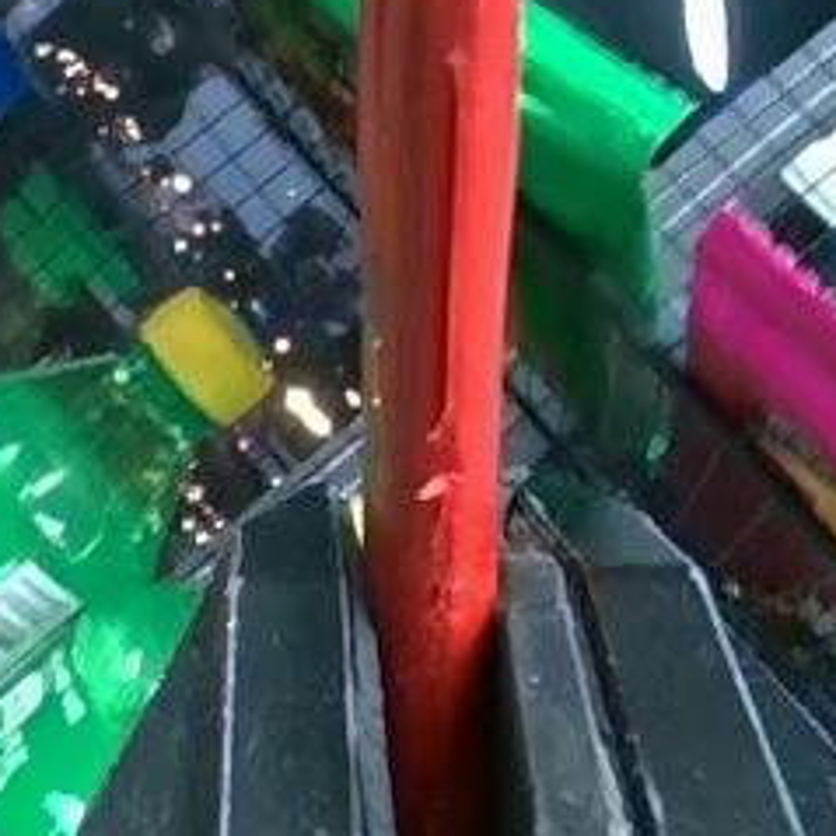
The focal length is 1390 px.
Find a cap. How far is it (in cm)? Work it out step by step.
Position in the image: (190, 330)
Edges: (164, 301), (253, 408)
Span in pixels = sqrt((253 - 164)^2 + (408 - 301)^2) = 139 px
Physical span ≈ 3.0 cm
Depth = focal length * physical span / span in pixels = 1390 * 3.0 / 139 = 30.0 cm
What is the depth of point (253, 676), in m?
0.071
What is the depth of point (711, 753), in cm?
6.6
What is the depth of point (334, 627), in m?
0.074
